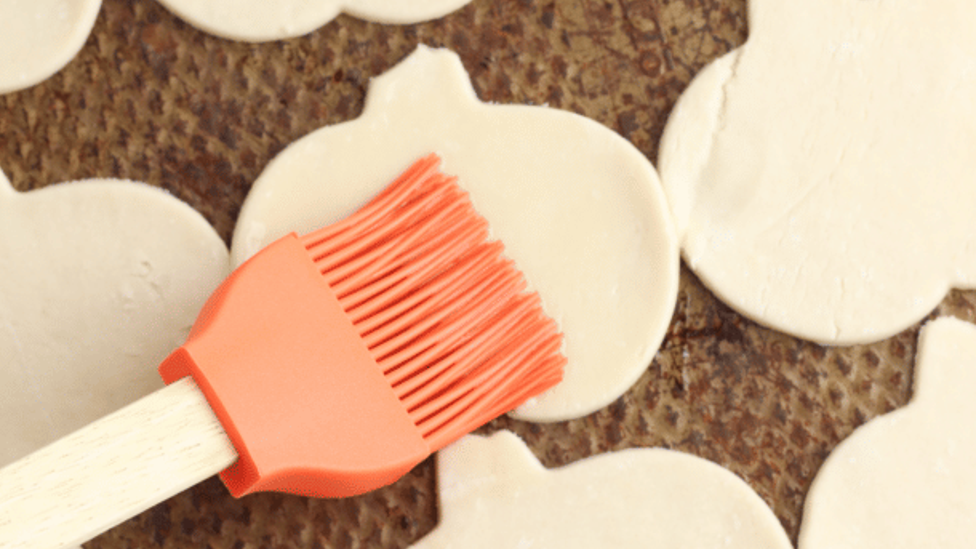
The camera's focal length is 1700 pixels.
check: width of the orange silicone brush head < 2 centimetres? Reply YES or NO.
NO
camera to the orange silicone brush head distance pls
In cm, please.
29.8
